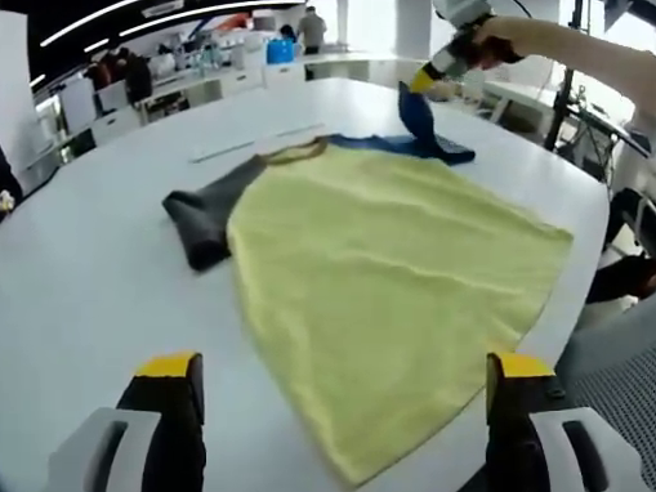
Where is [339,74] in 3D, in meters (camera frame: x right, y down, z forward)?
(0.109, -1.939, 2.650)

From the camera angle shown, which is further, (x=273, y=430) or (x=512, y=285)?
(x=512, y=285)

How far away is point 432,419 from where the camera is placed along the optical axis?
148mm

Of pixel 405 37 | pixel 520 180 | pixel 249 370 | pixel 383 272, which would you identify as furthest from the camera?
pixel 405 37

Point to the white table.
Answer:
(59,311)

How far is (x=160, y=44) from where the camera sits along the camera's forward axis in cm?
369.5

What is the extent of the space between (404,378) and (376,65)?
3.15 meters

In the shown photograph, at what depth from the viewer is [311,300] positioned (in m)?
0.23

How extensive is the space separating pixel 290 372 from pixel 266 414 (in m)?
0.04

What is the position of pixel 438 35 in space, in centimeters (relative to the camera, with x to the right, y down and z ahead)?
(155.5, -304.8, 283.0)

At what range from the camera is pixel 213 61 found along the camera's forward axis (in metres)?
4.01

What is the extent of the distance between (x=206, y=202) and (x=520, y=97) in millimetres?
2200

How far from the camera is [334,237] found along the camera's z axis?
0.937ft

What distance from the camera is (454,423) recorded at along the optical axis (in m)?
0.14

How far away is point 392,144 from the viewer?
1.475 ft

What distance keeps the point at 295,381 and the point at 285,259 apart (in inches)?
4.85

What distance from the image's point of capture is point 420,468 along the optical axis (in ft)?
0.41

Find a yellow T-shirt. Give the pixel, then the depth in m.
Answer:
[388, 273], 0.247 m

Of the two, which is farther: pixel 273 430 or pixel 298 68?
pixel 298 68

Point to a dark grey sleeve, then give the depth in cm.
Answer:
(204, 224), 28.8 cm
